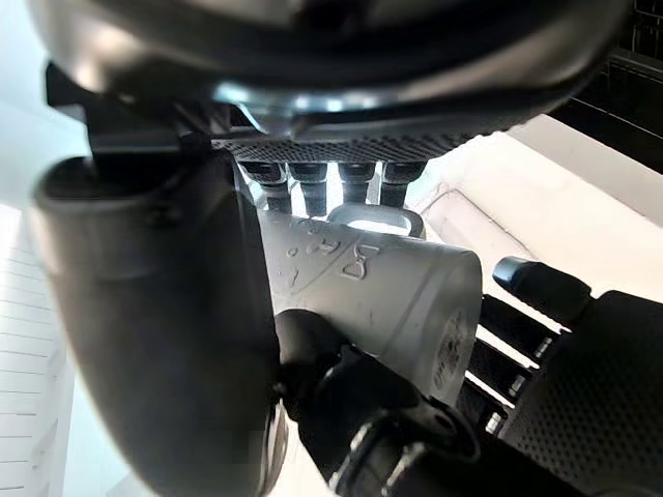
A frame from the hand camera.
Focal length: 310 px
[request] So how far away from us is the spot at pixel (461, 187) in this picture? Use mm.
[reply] 1053 mm.
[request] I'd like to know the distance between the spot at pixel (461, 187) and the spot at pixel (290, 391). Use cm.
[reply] 110.2 cm.
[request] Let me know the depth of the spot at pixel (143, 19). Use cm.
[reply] 4.0 cm.
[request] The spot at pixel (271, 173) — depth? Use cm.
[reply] 12.3 cm.
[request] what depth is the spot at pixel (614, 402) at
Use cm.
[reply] 9.5 cm.
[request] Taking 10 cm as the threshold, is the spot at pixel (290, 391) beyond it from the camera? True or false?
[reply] False.
